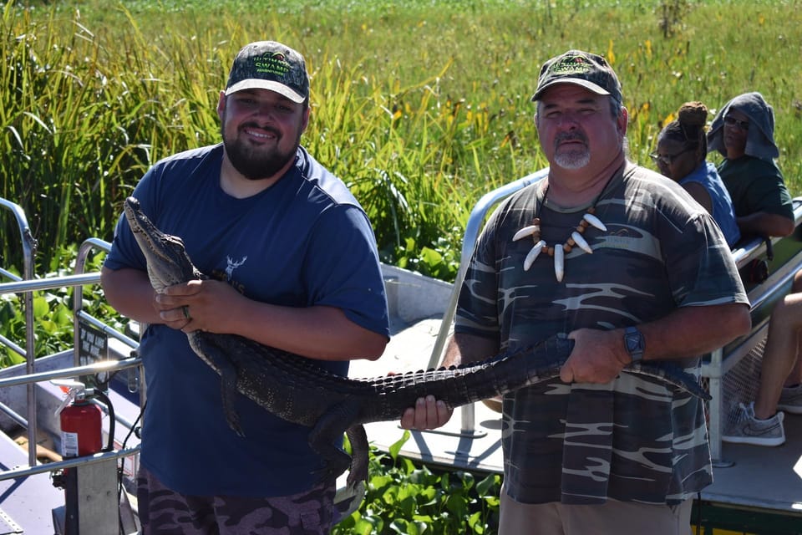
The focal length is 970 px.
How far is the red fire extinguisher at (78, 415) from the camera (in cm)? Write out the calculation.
Edges: (79, 382), (80, 456)
Actual size ≈ 27.7 cm
Apparent size = sqrt((80 - 79)^2 + (456 - 382)^2) = 74 px
Depth = focal length * actual size / apparent size = 970 * 27.7 / 74 = 363.1 cm
